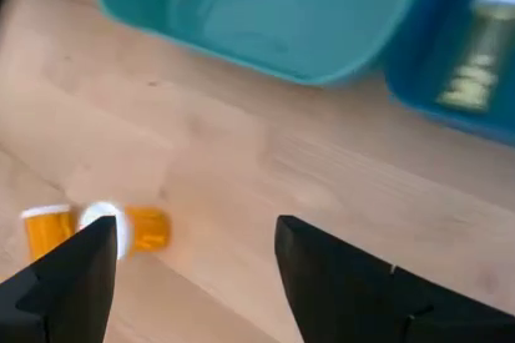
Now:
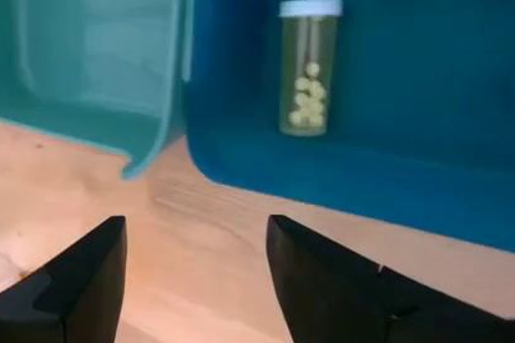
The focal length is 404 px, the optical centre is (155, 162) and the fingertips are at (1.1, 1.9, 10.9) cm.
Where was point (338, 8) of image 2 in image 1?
out of view
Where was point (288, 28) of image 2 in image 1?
[480, 18]
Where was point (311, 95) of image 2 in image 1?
[477, 81]
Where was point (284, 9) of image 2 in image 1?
[484, 0]
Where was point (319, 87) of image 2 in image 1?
[489, 76]
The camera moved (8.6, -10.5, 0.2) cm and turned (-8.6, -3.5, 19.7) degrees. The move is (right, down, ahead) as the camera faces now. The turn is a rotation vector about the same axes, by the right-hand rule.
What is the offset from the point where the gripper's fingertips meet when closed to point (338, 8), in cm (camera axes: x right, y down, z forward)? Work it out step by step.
In image 1: out of view, so can't triangulate
Estimated depth ~ 17.5 cm
Right of the camera = (x - centre x) * depth / focal length = (338 - 155) * 17.5 / 404 = 7.9 cm
Down from the camera = (y - centre y) * depth / focal length = (8 - 162) * 17.5 / 404 = -6.7 cm
Offset = (right, down, depth) - fingertips = (7.9, -6.7, 17.5) - (1.1, 1.9, 10.9) = (6.8, -8.6, 6.6) cm
If I closed now, would that point be between the fingertips? no
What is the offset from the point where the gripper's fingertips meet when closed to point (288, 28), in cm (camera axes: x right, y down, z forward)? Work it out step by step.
In image 1: (480, 18)
Lens distortion: small
Corrected for the turn = (480, 18) rotated by (8.6, 3.5, -19.7) degrees = (466, -189)
Shift in y = -189 - 28 = -217 px
Pixels from centre = -189 - 162 = -351 px
Depth = (focal length * move down - pixels from centre * move ahead) / shift = (404 * (-10.5) - (-351) * 0.2) / (-217) = (-4242 - (-70.2)) / (-217) = -4171.8 / (-217) = 19.2 cm
Right of the camera = (x - centre x) * depth / focal length = (288 - 155) * 19.2 / 404 = 6.3 cm
Down from the camera = (y - centre y) * depth / focal length = (28 - 162) * 19.2 / 404 = -6.4 cm
Offset = (right, down, depth) - fingertips = (6.3, -6.4, 19.2) - (1.1, 1.9, 10.9) = (5.2, -8.3, 8.3) cm
If I closed now, would that point be between the fingertips? no
